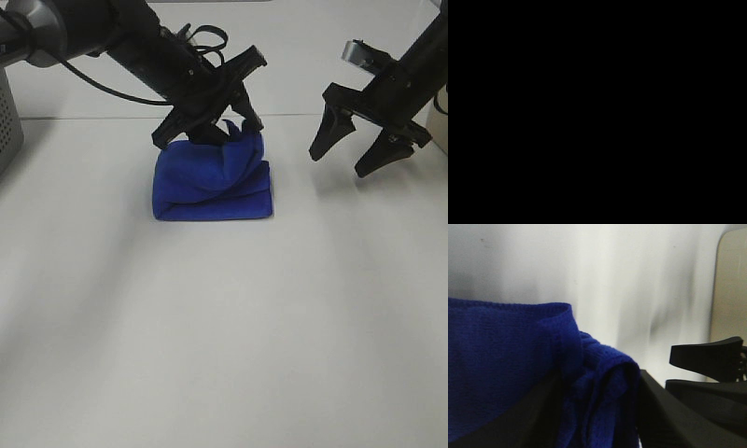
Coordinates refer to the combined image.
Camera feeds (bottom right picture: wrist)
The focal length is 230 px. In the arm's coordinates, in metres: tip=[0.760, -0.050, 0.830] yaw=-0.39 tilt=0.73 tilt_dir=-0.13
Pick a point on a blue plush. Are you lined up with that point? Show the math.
Blue plush: at (504, 364)
Going straight down, the gripper lands at: (596, 386)
Gap right in the picture ≈ -0.035 m
Gap up in the picture ≈ 0.012 m
Picture right, in the arm's axes = (cos(yaw), sin(yaw)) = (cos(-0.39), sin(-0.39)) = (0.925, -0.380)
Picture up, in the arm's axes = (-sin(yaw), cos(yaw)) = (0.380, 0.925)
Move = gap right × picture right + gap up × picture up = -0.035 × (0.925, -0.380) + 0.012 × (0.380, 0.925) = (-0.028, 0.024) m
Target = tip + move = (0.760, -0.050) + (-0.028, 0.024) = (0.732, -0.026) m
Distance to move = √((-0.028)² + 0.024²) = 0.037 m
Lined up (within 0.02 m)? 0.037 ≥ 0.02, so no
